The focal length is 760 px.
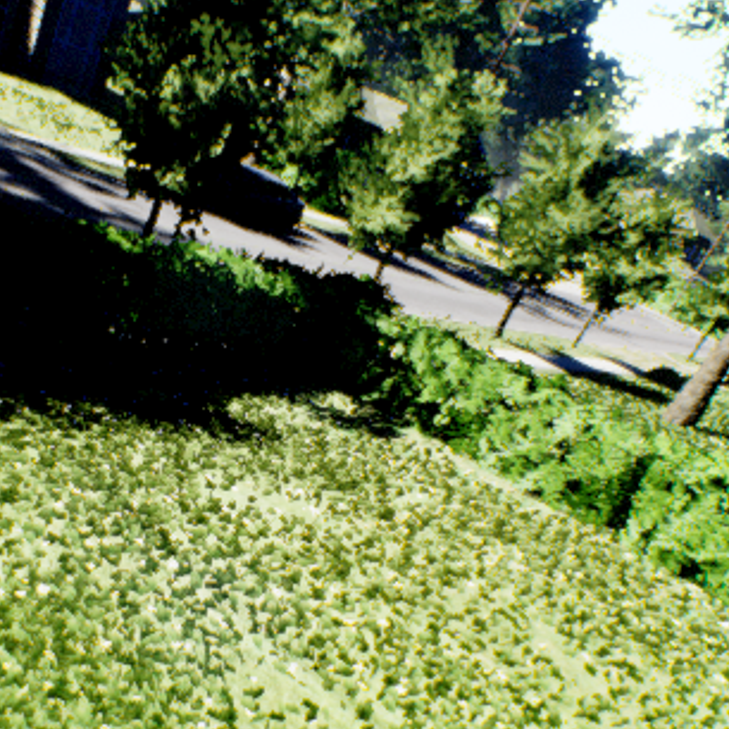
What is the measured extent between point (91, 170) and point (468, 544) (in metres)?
19.5

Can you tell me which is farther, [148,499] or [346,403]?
[346,403]

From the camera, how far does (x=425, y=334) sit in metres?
13.2

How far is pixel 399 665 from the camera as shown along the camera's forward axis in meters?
5.71

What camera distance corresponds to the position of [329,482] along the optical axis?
900 cm

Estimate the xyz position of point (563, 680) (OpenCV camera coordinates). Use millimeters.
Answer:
(1611, 2665, 6630)

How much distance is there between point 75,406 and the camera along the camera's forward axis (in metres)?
8.44

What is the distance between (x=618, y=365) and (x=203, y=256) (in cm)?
2481

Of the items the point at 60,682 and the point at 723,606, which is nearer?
the point at 60,682

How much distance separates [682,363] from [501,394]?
3540 cm

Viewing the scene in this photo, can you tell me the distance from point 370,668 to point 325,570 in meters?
1.34

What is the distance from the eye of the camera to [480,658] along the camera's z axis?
6462mm

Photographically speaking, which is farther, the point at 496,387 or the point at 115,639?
the point at 496,387

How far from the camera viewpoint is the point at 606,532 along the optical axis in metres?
11.5

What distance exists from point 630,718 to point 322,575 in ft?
8.79

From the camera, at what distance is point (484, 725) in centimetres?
538

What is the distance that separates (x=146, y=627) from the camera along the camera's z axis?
495cm

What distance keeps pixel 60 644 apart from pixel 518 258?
879 inches

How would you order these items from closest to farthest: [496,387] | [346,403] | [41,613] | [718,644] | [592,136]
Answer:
[41,613], [718,644], [496,387], [346,403], [592,136]

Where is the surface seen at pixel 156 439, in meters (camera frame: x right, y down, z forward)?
(-2.39, 0.86, 8.37)

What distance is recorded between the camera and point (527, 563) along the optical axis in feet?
29.5

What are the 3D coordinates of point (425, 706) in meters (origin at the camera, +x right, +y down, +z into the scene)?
(0.41, 2.43, 5.39)

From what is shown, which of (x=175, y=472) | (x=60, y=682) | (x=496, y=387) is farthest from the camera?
(x=496, y=387)
